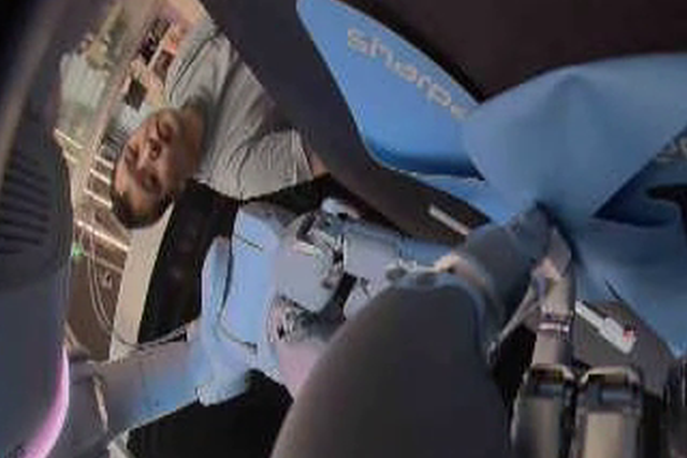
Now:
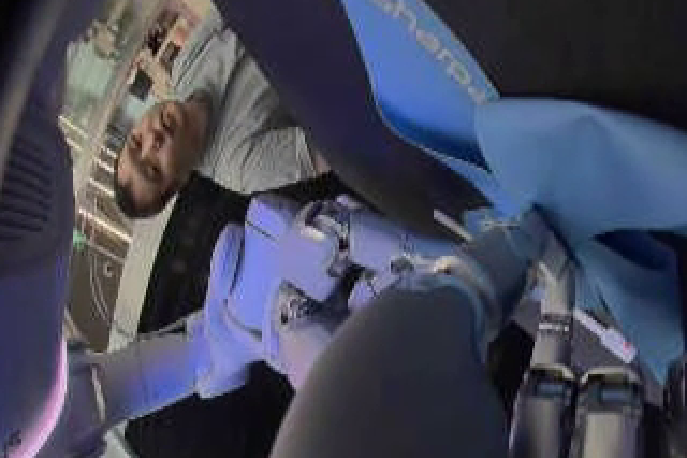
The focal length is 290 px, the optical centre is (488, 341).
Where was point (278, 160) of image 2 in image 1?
[274, 163]
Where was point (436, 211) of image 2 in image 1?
[434, 208]
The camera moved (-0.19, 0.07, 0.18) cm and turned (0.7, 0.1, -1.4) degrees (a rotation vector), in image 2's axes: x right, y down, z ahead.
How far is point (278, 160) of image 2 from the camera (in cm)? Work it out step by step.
Match in image 1: (274, 163)
Lens distortion: too large to triangulate
Depth by eye ≈ 58.8 cm
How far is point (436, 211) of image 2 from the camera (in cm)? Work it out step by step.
Match in image 1: (434, 208)
Lens distortion: too large to triangulate
Depth by eye ≈ 30.5 cm
